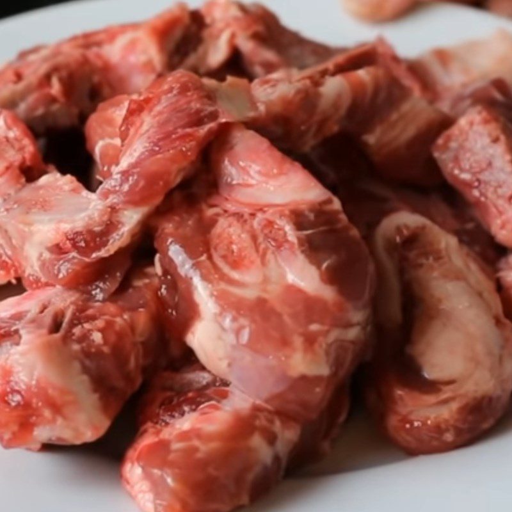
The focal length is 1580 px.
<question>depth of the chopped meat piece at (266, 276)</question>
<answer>0.401 m</answer>
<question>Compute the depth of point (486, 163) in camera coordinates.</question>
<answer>0.462 m</answer>
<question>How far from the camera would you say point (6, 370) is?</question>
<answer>0.392 m</answer>
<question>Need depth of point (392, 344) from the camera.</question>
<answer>0.429 m</answer>
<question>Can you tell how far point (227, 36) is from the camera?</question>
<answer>0.507 m</answer>
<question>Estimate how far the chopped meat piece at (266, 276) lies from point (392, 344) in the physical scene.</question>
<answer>0.048 m</answer>
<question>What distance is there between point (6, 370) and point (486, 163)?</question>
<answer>0.157 m</answer>
